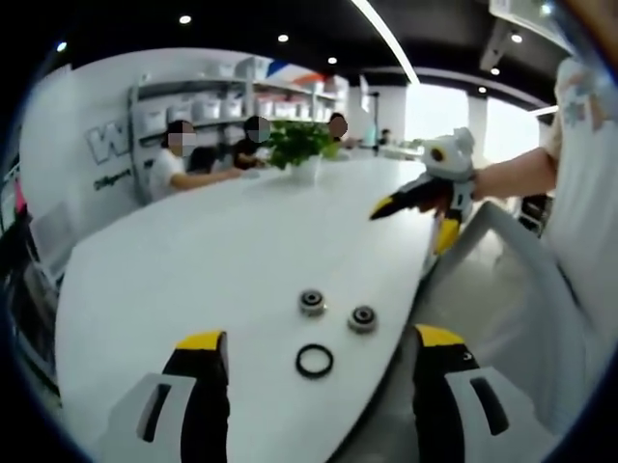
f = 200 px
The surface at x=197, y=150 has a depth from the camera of 70.7 inches.
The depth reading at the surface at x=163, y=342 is 8.6 inches.
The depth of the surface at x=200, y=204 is 29.8 inches.
